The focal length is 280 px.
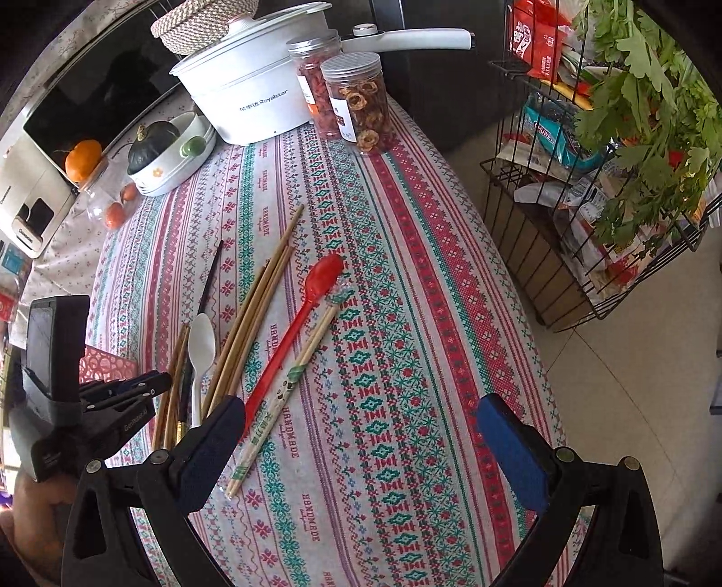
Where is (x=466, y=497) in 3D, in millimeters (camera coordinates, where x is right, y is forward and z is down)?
(71, 151, 123)

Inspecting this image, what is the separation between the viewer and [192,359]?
22.4 centimetres

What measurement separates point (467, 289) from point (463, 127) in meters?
0.649

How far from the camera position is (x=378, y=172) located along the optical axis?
0.267 meters

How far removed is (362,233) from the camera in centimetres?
24.4

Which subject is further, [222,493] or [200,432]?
[222,493]

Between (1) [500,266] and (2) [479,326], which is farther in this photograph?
(1) [500,266]

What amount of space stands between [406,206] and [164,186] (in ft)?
1.205

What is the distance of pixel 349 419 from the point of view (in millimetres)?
192

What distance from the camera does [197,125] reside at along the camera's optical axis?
28.9 centimetres

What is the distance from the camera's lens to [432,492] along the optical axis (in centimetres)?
15.9

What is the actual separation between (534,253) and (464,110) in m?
0.463

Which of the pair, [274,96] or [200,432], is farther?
[274,96]

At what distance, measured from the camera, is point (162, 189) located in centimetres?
31.6

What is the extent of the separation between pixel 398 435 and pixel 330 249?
6.53 inches

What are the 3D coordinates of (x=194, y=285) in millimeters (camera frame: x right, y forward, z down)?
(-185, 264, -36)

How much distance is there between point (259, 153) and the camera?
0.319m
